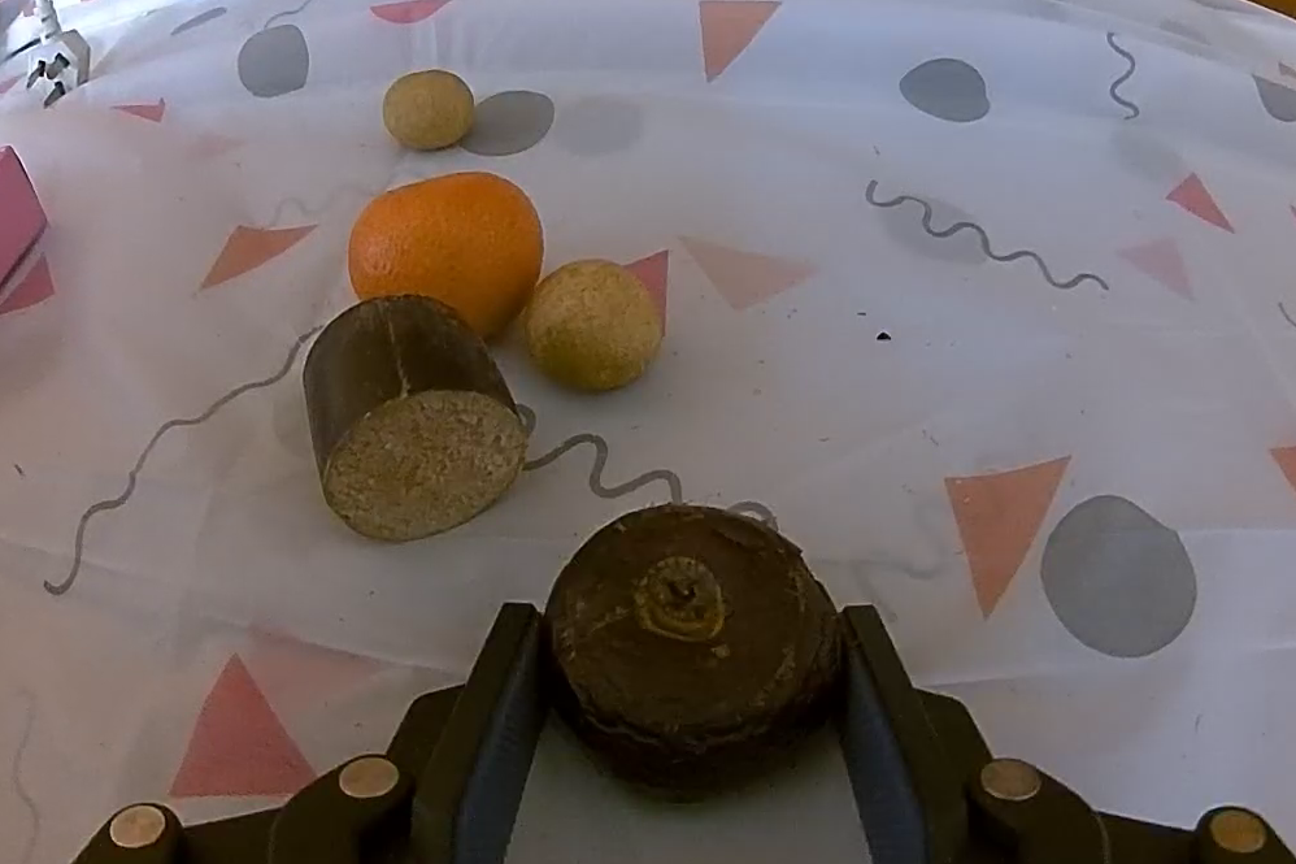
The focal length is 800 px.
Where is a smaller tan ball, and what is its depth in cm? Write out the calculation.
Position in the image: (591, 324)
Edges: (529, 341), (657, 309)
Span in the image = sqrt((657 - 529)^2 + (341 - 309)^2) = 132 px
True span ≈ 2.5 cm
Distance from the camera = focal length * true span / span in the image = 800 * 2.5 / 132 = 15.2 cm
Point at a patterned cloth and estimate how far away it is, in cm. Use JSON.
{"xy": [1147, 335], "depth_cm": 17.0}
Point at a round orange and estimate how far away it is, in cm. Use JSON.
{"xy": [461, 242], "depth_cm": 14.7}
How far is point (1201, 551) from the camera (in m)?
0.13
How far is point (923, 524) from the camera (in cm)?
13.7
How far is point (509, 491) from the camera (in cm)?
14.0
